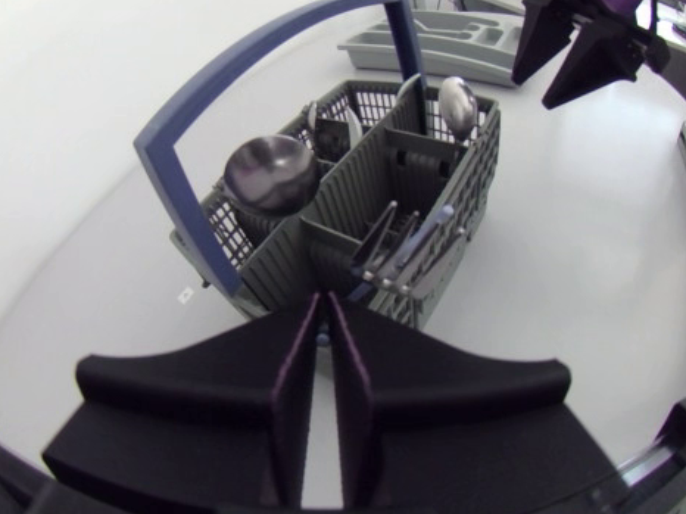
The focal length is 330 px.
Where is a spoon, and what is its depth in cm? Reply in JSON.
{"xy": [271, 170], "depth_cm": 13.6}
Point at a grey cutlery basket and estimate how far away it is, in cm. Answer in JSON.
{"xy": [408, 168], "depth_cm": 24.5}
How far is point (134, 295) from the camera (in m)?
0.350
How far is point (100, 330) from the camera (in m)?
0.327
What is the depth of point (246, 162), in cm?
13.4
